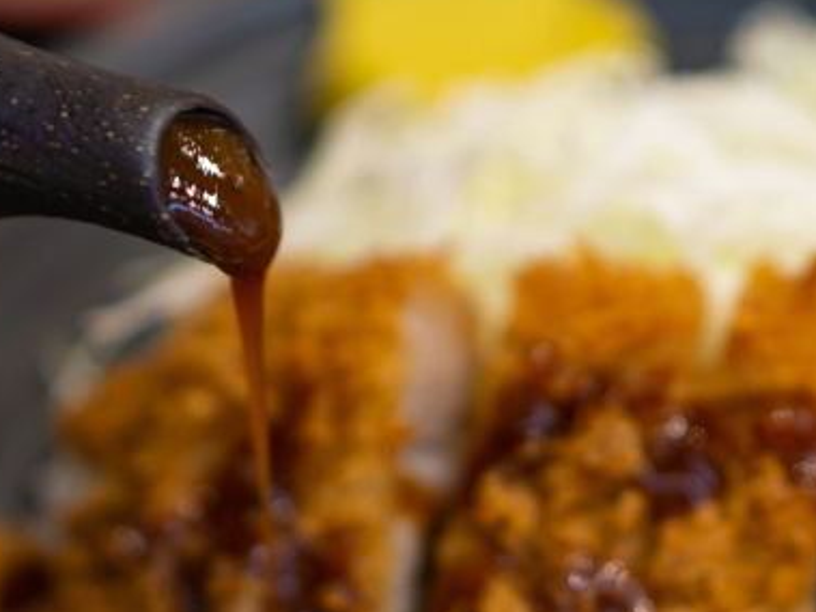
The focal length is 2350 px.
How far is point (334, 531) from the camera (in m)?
0.279
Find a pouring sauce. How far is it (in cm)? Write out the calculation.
Pixel: (229, 240)
Edge pixels: (203, 110), (272, 546)
Span in pixels = sqrt((272 - 203)^2 + (546 - 110)^2) = 441 px
Actual span: about 4.1 cm
Distance from the camera = focal length * actual span / span in pixels = 2350 * 4.1 / 441 = 21.8 cm
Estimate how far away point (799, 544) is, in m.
0.271
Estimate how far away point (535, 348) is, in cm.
28.8
